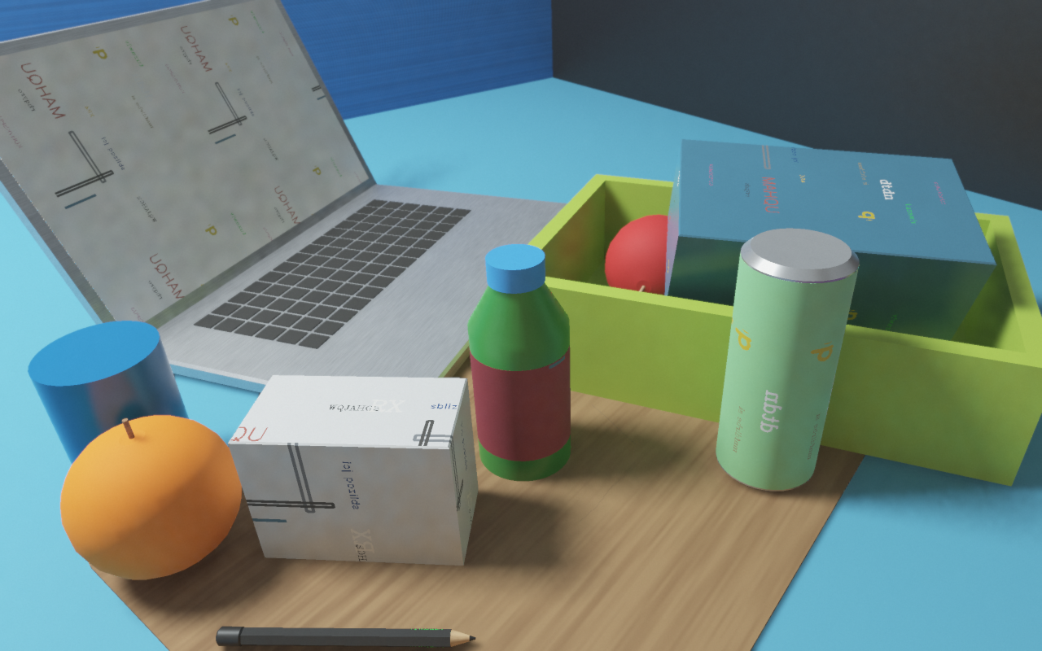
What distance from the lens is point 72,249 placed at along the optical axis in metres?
0.507

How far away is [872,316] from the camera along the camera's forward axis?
426 mm

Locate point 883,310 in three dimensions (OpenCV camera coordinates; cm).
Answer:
(21.0, -0.9, 42.2)

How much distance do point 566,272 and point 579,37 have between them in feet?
2.480

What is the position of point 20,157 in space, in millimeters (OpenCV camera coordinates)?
(-336, -113, 490)

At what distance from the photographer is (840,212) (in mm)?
418

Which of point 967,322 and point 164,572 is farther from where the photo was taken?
point 967,322

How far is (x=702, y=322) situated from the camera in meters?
0.415

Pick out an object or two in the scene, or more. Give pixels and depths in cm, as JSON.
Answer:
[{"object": "laptop", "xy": [236, 201], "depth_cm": 63.5}, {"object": "bottle", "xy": [520, 368], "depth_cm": 36.9}]

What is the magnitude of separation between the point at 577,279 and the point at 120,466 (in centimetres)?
35.1

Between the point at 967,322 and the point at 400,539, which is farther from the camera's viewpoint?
the point at 967,322

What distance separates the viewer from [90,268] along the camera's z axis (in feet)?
1.689

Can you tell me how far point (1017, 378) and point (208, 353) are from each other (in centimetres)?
49.1

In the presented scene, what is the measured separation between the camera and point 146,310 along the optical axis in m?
0.544

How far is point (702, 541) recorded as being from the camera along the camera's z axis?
36.6 centimetres

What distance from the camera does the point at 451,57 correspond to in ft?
3.751

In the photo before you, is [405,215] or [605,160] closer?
[405,215]

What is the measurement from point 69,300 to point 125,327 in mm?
274
